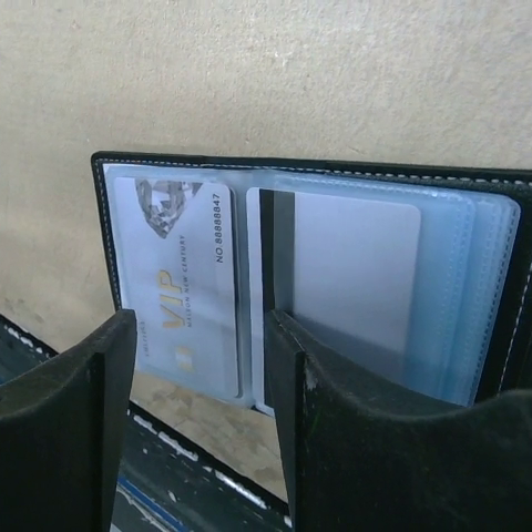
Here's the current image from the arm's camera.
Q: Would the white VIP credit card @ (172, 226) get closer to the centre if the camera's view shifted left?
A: yes
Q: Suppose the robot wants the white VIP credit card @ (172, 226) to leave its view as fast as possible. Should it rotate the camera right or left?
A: right
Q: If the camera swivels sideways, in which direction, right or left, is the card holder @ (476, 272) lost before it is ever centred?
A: left
